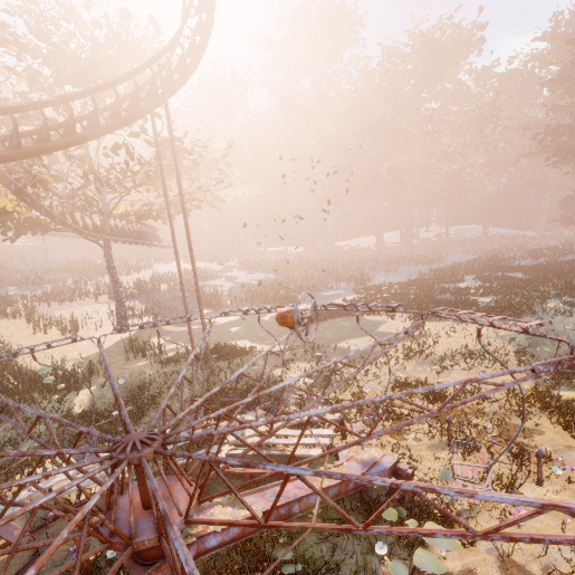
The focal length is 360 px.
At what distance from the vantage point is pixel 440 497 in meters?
6.55

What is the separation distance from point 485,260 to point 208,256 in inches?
1465

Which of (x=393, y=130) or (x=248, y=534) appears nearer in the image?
(x=248, y=534)

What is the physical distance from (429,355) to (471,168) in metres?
63.2

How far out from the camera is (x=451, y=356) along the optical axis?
13696 mm

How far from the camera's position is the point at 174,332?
24.4 m

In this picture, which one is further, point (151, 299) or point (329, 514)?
point (151, 299)

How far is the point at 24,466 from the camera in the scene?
33.9 ft

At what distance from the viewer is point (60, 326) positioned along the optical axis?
23.6 m

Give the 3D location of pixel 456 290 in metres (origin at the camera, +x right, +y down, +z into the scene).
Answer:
(12.06, 0.35, 25.98)

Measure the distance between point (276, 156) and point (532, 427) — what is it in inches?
2431

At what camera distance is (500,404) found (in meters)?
10.5

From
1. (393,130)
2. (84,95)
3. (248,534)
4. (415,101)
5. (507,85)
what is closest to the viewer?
(248,534)

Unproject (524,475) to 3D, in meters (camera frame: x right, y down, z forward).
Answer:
(5.01, 4.00, 7.40)

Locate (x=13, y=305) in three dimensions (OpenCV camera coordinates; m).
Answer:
(-22.48, 1.56, 28.75)

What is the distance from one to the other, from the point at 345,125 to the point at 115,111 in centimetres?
5521

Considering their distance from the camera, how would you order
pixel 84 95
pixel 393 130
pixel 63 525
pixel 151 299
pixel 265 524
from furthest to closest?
pixel 393 130
pixel 151 299
pixel 84 95
pixel 63 525
pixel 265 524

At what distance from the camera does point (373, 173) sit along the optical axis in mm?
53481

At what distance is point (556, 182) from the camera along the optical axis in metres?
64.3

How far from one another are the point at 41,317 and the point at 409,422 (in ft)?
91.3

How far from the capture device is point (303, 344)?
60.5 feet

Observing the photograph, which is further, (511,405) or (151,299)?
(151,299)

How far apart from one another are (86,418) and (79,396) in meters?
1.46
